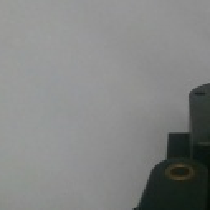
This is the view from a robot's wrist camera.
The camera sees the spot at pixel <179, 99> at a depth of 0.123 m.
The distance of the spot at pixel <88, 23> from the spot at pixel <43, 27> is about 0.016 m.
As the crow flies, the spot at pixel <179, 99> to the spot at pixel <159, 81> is 0.010 m.
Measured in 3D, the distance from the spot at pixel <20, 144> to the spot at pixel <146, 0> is 0.068 m.
